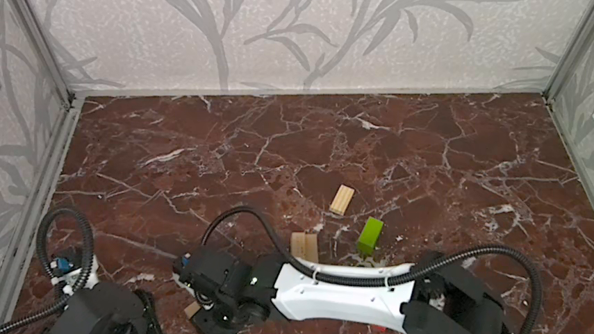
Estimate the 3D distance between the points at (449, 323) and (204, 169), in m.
0.69
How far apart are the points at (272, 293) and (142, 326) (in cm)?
16.9
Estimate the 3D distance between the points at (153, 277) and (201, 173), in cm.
24.5
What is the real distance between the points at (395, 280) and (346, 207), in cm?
49.0
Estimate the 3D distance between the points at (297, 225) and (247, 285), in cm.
37.1
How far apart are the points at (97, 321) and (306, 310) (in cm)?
24.8
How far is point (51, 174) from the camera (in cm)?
112.3
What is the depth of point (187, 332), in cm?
87.5
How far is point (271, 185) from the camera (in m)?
1.08
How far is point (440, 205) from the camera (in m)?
1.04
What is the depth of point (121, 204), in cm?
104.7
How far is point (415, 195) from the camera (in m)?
1.06
